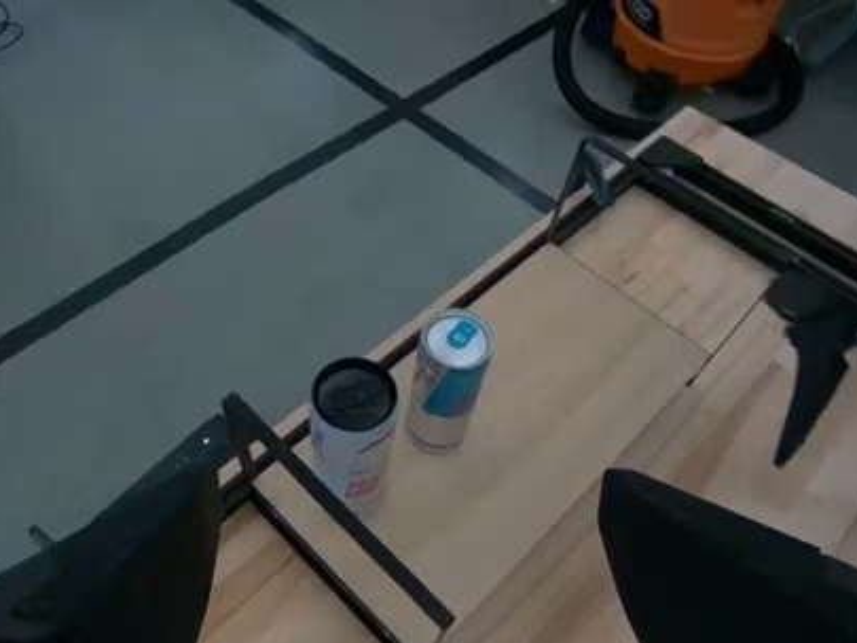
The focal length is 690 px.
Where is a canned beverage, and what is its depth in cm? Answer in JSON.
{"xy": [453, 356], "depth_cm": 47.8}
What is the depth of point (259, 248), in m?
1.883
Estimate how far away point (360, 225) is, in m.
1.945
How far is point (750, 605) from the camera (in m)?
0.074
